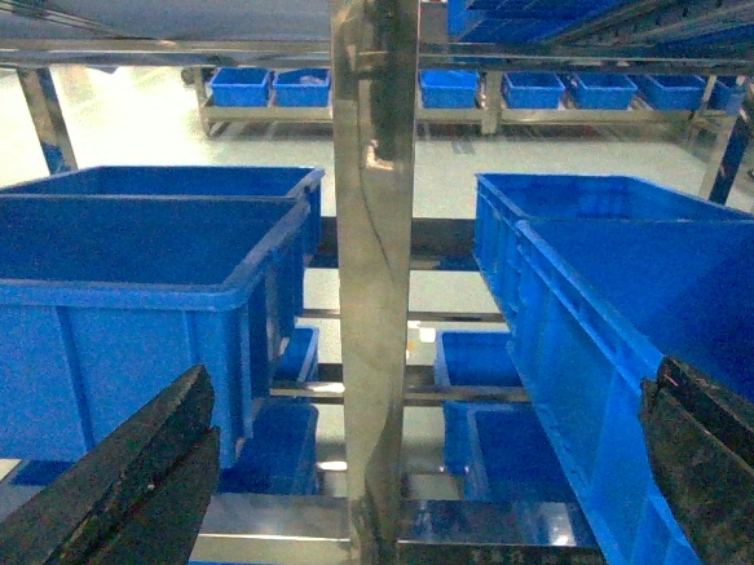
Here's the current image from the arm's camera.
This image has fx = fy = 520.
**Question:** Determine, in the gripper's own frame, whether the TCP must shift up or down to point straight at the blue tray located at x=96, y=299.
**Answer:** down

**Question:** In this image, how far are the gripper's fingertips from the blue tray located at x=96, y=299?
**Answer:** 36.4 centimeters

